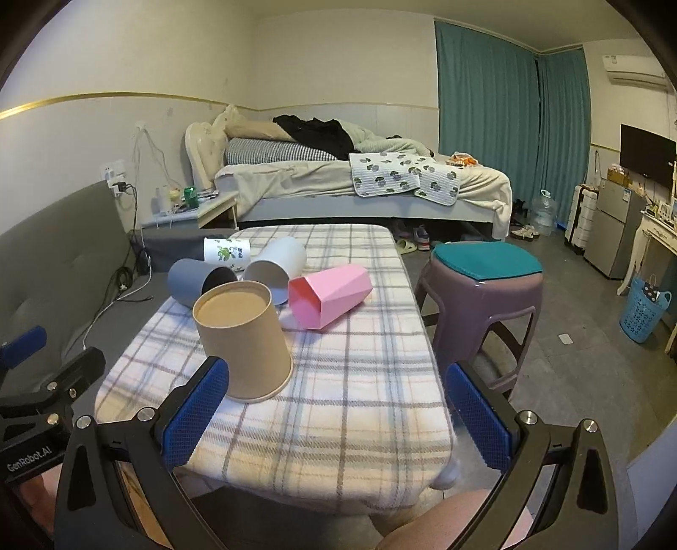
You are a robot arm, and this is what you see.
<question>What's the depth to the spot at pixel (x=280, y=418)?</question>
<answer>0.206 m</answer>
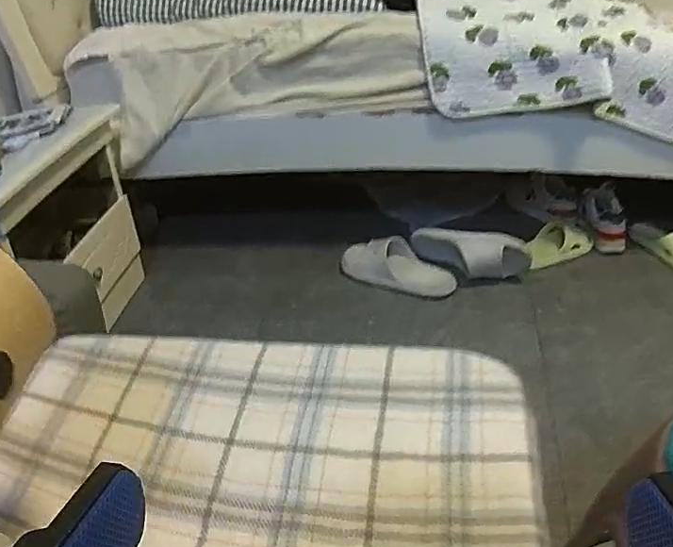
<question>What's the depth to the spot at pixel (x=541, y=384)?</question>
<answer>1.044 m</answer>
